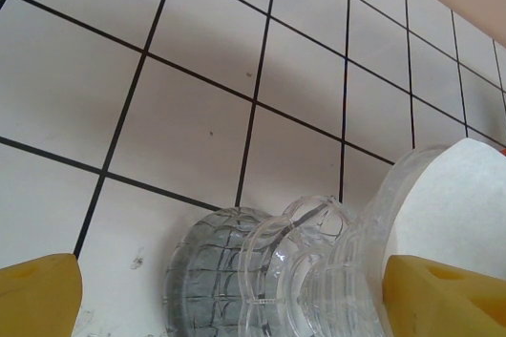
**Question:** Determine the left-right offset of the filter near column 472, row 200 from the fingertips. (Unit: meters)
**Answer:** 0.090 m right

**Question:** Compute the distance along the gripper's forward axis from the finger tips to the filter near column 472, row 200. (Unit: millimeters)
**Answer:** 46 mm

